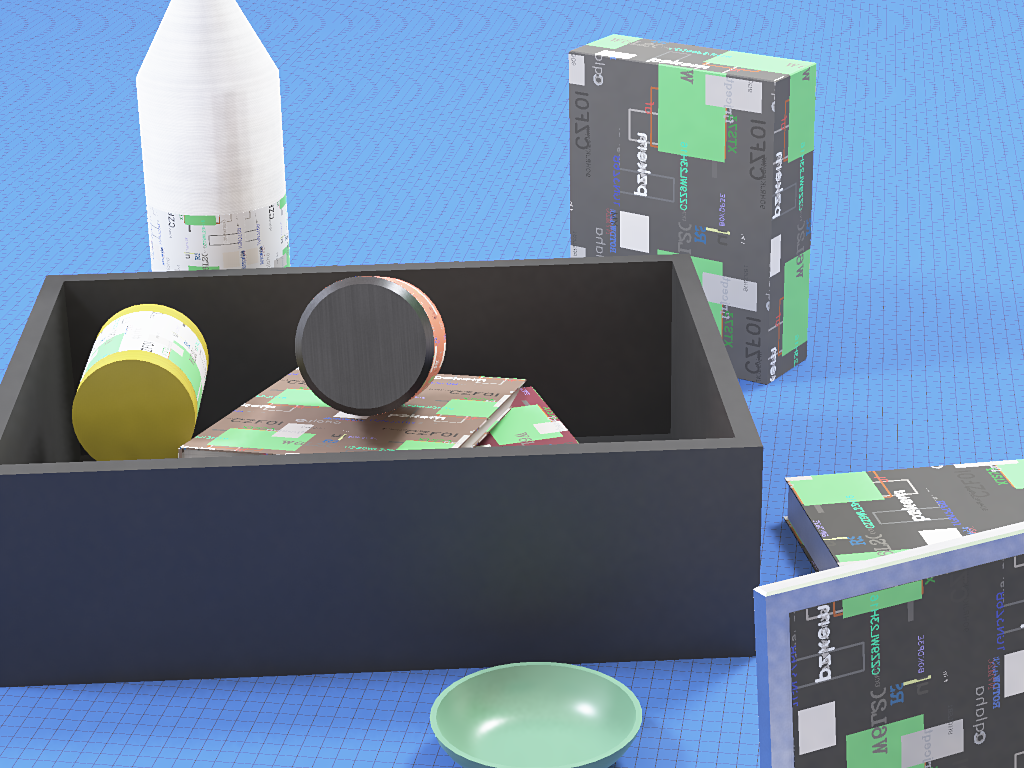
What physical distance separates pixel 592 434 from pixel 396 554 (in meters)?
0.32

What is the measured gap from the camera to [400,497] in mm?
1132

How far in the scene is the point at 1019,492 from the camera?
1296 mm

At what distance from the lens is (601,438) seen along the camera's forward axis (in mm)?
1436

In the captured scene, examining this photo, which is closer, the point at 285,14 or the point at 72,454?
the point at 72,454

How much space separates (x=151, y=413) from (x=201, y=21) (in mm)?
283

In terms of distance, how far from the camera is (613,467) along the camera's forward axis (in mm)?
1132

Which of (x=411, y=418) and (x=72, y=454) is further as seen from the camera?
(x=72, y=454)

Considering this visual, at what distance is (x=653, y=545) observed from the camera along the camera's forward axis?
1150mm

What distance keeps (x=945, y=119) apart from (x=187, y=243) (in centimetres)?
96.5

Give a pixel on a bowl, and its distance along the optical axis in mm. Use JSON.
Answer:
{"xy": [536, 717], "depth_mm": 1114}

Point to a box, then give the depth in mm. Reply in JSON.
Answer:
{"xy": [701, 180], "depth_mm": 1498}

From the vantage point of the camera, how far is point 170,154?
4.512 ft

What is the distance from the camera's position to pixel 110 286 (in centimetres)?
138.5

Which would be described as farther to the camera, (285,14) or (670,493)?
(285,14)

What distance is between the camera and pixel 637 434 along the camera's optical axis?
144.1cm

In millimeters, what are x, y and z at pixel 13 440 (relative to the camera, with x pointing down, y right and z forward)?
(30, -264, 1194)

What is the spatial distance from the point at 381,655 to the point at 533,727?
0.10 meters

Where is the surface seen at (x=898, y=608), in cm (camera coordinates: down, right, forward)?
(7.9, 13.5, 78.7)
